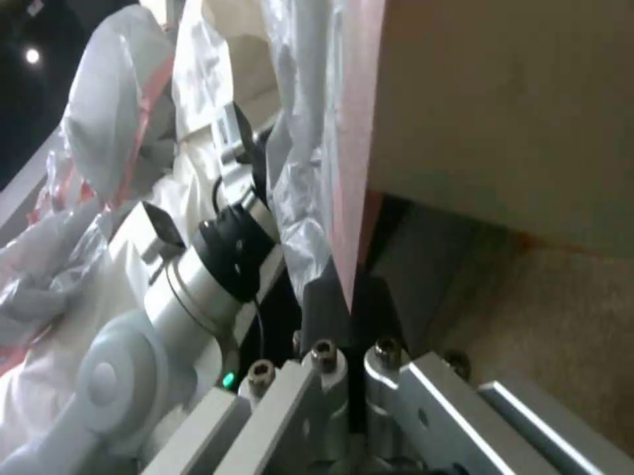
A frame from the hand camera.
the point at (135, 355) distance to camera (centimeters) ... 24
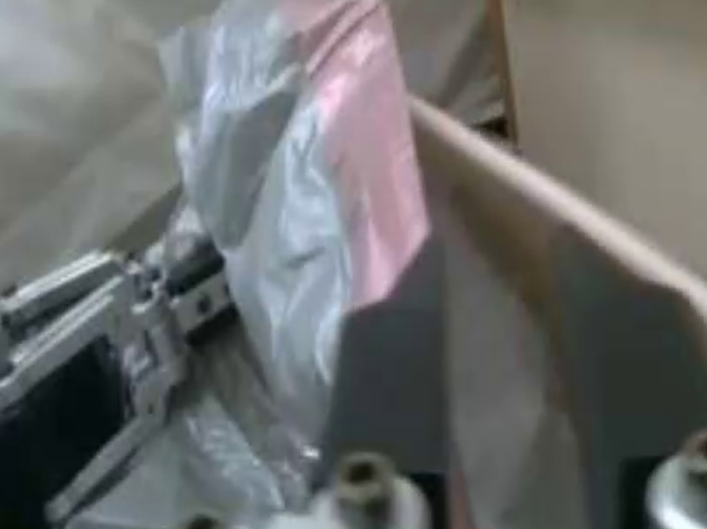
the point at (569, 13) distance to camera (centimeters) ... 50
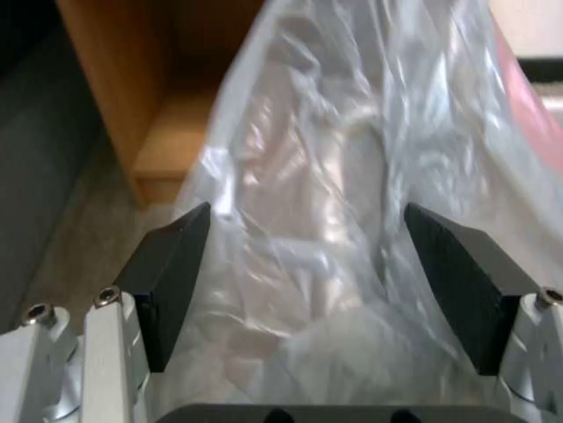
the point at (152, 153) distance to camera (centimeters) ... 46
